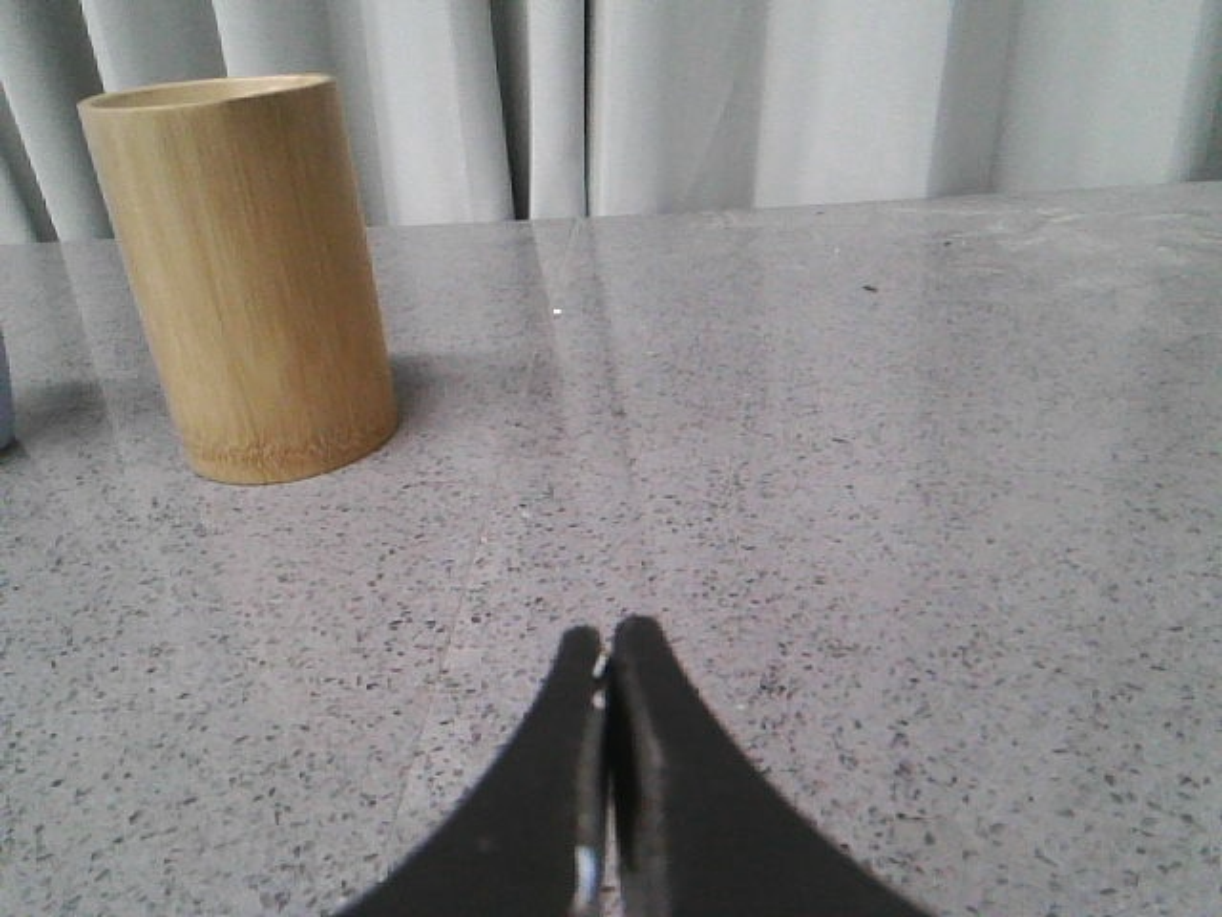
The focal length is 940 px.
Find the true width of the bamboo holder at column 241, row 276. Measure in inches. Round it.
3 in

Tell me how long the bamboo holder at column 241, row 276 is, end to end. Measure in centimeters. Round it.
15 cm

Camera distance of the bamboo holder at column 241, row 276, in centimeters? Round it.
30 cm

